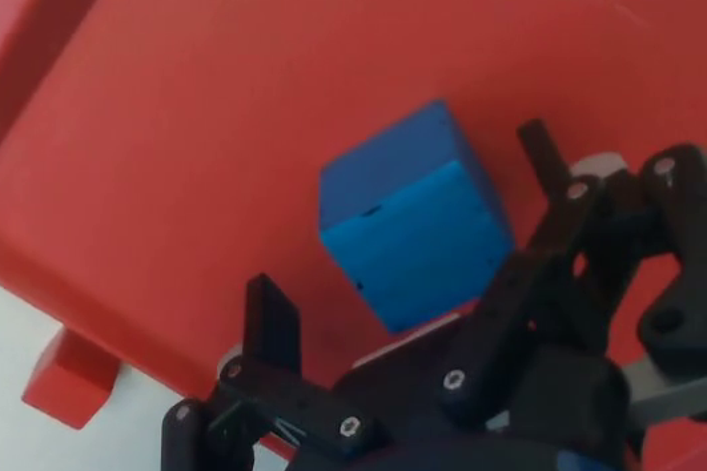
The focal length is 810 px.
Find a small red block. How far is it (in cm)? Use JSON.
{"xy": [68, 381], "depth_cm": 32.9}
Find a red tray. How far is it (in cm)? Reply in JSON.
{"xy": [161, 137], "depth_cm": 28.9}
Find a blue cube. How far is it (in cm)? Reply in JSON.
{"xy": [413, 234], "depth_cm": 23.5}
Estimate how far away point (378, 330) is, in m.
0.338
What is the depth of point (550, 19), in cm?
25.7
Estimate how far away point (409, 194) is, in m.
0.227
